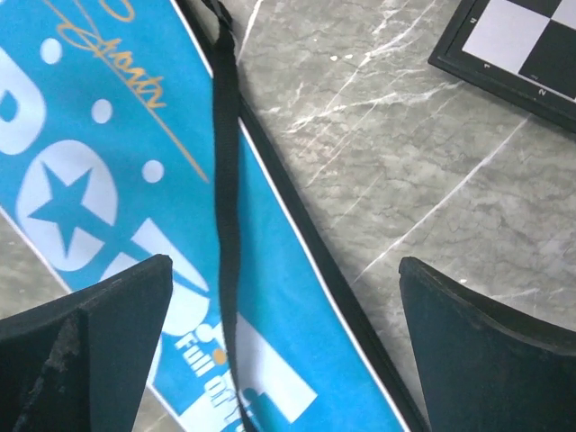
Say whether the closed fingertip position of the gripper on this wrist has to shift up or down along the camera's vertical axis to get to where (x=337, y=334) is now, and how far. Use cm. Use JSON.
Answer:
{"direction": "down", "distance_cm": 6.2}

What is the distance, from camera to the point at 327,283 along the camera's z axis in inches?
10.44

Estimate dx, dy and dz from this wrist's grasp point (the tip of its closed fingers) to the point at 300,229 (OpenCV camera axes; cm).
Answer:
(1.0, -0.9, 12.2)

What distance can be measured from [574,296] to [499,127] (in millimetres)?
120

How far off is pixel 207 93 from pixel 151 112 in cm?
4.3

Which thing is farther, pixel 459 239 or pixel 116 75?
pixel 116 75

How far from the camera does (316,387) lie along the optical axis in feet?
0.86

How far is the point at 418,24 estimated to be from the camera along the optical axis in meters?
0.26

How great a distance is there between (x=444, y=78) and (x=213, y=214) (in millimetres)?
182

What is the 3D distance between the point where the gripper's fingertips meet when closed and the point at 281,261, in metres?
0.12

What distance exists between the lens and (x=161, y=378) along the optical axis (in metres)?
0.29

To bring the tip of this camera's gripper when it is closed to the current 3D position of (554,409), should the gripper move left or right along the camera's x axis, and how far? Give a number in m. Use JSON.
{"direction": "right", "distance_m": 0.042}

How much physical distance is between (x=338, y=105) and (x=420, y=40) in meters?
0.07

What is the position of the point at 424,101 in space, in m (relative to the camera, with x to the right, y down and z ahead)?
(0.093, -0.078, 0.263)

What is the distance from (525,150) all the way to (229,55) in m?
0.21

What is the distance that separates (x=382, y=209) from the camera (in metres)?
0.27

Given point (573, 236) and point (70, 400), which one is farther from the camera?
point (573, 236)

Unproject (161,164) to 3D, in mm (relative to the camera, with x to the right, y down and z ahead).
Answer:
(-90, -37, 280)

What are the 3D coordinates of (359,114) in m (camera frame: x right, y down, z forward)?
(0.051, -0.072, 0.275)

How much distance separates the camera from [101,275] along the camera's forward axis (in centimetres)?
30.0

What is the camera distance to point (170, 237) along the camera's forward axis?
27.9 centimetres

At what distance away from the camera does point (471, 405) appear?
85 millimetres

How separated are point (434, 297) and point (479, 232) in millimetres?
175

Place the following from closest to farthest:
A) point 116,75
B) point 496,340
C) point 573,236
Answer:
point 496,340 → point 573,236 → point 116,75

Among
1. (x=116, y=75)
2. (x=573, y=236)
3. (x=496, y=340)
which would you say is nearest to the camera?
(x=496, y=340)

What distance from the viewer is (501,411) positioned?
2.85 inches
